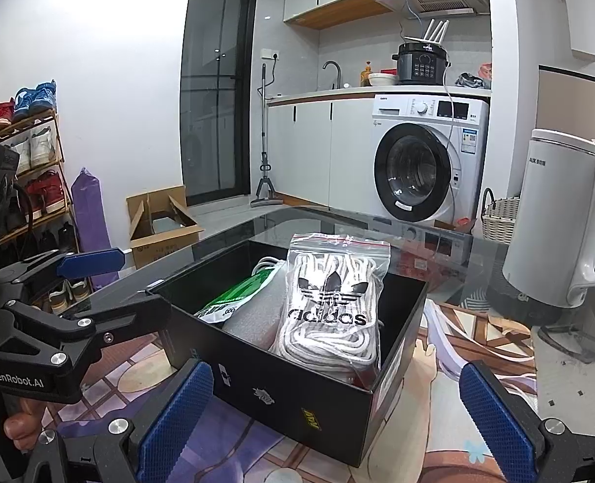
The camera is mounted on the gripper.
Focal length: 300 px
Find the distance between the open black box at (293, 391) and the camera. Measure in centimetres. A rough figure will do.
14 cm
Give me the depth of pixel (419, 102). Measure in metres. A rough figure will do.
1.26 m
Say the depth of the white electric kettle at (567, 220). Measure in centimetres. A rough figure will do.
25 cm
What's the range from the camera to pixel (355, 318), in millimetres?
168 mm
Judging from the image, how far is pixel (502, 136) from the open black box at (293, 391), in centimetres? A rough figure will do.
134 cm
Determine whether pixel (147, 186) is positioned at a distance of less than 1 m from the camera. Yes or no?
no
